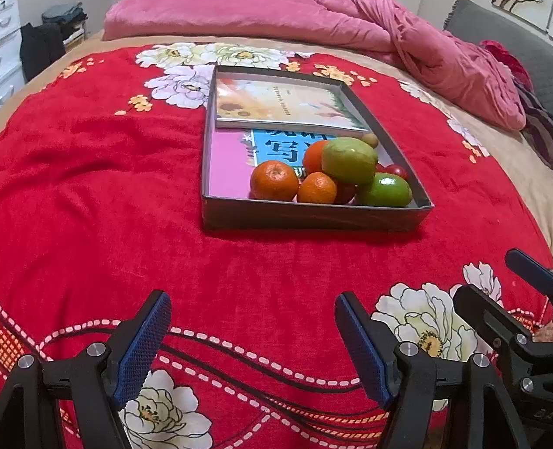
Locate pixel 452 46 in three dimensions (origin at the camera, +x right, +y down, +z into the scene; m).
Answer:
(0.511, -0.495, 0.514)

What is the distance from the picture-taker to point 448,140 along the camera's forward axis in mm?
401

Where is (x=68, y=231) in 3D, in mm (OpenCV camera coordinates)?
(-177, 6, 181)

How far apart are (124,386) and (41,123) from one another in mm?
391

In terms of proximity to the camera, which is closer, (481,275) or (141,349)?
(141,349)

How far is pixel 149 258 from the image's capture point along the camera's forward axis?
18.4 cm

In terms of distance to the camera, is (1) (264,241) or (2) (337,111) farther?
(2) (337,111)

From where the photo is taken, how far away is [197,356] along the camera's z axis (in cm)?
15.5

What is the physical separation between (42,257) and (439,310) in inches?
13.95

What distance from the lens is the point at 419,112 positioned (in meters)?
0.444

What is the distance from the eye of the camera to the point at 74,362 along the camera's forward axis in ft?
0.187

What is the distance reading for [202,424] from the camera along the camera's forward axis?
135 millimetres

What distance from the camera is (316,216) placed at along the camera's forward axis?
222mm

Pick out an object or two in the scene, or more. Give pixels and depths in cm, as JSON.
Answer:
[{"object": "grey shallow box", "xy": [314, 219], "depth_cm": 22.6}, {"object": "red blanket", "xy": [87, 186], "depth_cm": 21.1}]

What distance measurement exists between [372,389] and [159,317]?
8.3 cm

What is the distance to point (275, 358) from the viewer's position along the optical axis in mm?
166

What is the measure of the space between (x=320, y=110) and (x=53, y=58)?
1563 mm

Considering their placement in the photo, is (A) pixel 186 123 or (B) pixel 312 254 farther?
(A) pixel 186 123
